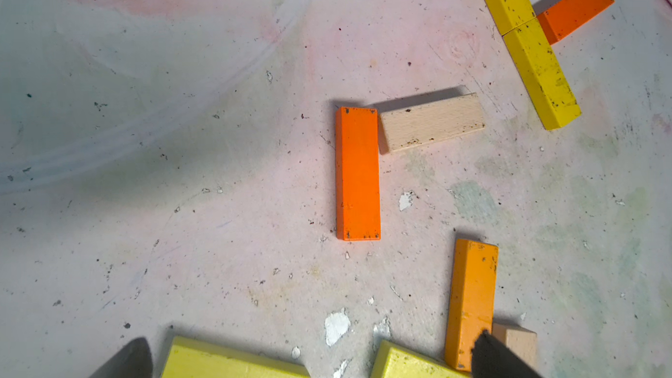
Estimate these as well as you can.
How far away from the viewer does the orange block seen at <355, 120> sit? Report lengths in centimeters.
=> 23.3
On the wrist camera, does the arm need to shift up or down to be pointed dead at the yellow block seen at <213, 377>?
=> down
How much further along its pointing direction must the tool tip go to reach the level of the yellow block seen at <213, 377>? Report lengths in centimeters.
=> 5.5
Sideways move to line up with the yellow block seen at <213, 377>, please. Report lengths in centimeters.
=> left: 5.9
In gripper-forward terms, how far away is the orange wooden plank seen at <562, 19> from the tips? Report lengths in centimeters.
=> 24.8
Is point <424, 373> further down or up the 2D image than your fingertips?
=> down
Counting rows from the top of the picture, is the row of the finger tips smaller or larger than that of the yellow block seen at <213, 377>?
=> smaller
